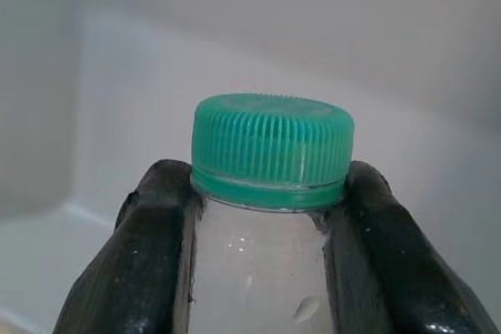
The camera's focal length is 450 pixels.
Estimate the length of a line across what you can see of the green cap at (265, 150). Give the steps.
Physical size ≈ 2.9 cm
Opposite edges: (193, 144), (350, 159)
Size in pixels = √((350 - 193)² + (159 - 144)²) = 158 px
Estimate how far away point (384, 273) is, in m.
0.063
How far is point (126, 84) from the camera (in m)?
0.185
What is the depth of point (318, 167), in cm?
7.7
